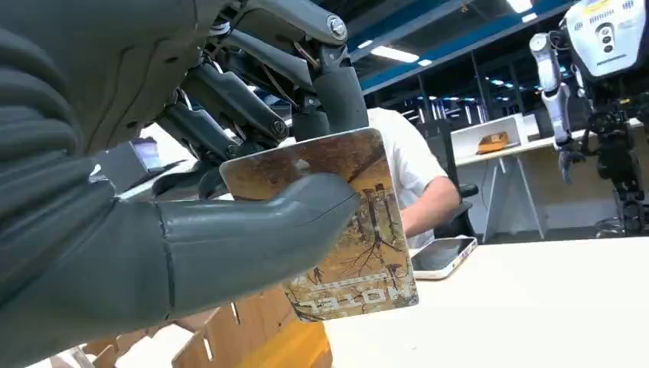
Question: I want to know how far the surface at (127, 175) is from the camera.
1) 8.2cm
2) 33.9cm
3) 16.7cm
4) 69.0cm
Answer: 4) 69.0cm

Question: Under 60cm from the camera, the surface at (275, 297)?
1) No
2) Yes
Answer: 2) Yes

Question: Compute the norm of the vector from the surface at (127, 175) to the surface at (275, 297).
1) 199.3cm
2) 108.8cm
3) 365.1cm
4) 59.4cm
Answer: 4) 59.4cm

